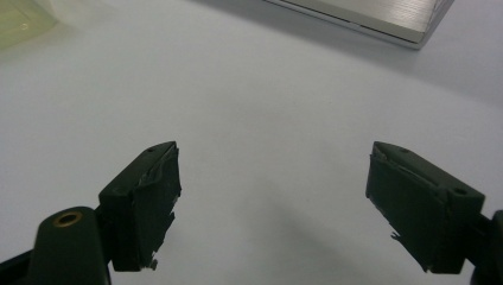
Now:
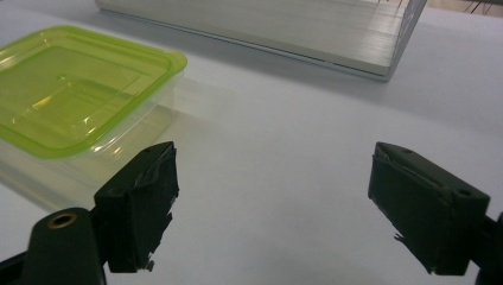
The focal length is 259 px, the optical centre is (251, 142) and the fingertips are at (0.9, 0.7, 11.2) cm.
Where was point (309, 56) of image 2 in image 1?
[331, 14]
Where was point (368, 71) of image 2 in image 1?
[398, 37]
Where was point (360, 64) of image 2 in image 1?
[389, 28]
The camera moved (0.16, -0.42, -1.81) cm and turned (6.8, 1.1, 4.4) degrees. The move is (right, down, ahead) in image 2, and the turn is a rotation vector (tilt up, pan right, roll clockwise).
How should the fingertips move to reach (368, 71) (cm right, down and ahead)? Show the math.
Same point in image 1: (398, 37)
Lens distortion: small
Without the rotation = (398, 37) rotated by (-6.8, -1.1, -4.4) degrees = (379, 62)
Shift in x = 379 - 368 = 11 px
Pixels from centre = 379 - 251 = 128 px
Depth = (focal length · move right - pixels from centre · move ahead) / shift = (259 · 0.16 - 128 · (-1.81)) / 11 = (41.44 - (-231.68)) / 11 = 273.12 / 11 = 24.8 cm
Right of the camera = (x - centre x) · depth / focal length = (368 - 251) · 24.8 / 259 = 11.2 cm
Down from the camera = (y - centre y) · depth / focal length = (71 - 142) · 24.8 / 259 = -6.8 cm
Offset = (right, down, depth) - fingertips = (11.2, -6.8, 24.8) - (0.9, 0.7, 11.2) = (10.3, -7.5, 13.6) cm
Is that point where the fingertips would close? no
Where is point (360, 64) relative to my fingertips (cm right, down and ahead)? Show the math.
Same point in image 1: (389, 28)
Lens distortion: small
Without the rotation = (389, 28) rotated by (-6.8, -1.1, -4.4) degrees = (369, 55)
Shift in x = 369 - 360 = 9 px, too small to triangulate
Estimated depth ≈ 24.8 cm
Right of the camera = (x - centre x) · depth / focal length = (360 - 251) · 24.8 / 259 = 10.4 cm
Down from the camera = (y - centre y) · depth / focal length = (64 - 142) · 24.8 / 259 = -7.5 cm
Offset = (right, down, depth) - fingertips = (10.4, -7.5, 24.8) - (0.9, 0.7, 11.2) = (9.5, -8.2, 13.6) cm
Is that point where the fingertips would close? no
